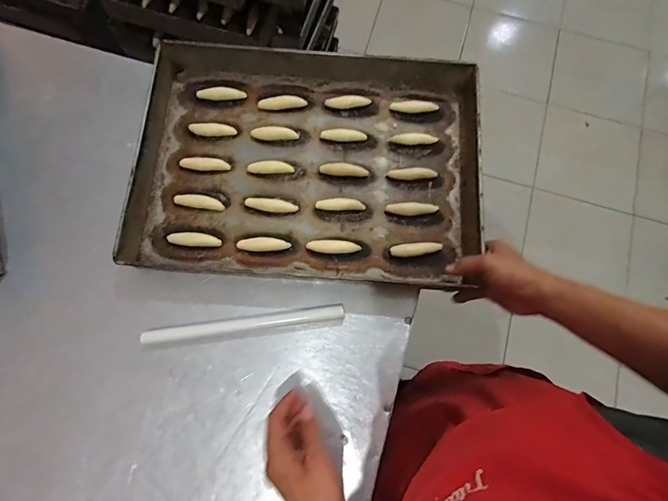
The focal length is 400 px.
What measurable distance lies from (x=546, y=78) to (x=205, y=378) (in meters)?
1.904

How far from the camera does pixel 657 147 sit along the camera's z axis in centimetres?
161.3

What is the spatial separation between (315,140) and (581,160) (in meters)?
1.638

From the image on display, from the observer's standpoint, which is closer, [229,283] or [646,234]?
[229,283]

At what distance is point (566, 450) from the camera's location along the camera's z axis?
0.280m

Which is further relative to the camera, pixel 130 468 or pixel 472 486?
pixel 130 468

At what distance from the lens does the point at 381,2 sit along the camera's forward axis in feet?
6.459

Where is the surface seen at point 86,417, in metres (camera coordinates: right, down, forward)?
(-0.334, 0.226, 0.540)

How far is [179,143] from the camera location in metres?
0.642

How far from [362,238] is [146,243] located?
322 millimetres

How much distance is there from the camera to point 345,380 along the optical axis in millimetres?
562

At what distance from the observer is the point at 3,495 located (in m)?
0.512

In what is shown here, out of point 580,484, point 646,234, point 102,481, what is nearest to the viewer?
point 580,484

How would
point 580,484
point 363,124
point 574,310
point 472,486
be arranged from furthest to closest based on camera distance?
point 363,124, point 574,310, point 472,486, point 580,484

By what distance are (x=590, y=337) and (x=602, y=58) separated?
5.742ft

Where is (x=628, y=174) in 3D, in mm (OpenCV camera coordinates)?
(1237, -318, 1680)

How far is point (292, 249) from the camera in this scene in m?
0.604

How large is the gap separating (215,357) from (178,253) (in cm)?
16.1

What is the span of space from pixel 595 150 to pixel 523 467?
185.4cm

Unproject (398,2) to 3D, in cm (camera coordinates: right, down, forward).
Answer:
(31.7, -121.0, 195.4)

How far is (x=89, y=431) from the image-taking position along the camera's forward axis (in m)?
0.536

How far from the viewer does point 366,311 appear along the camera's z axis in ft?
1.933
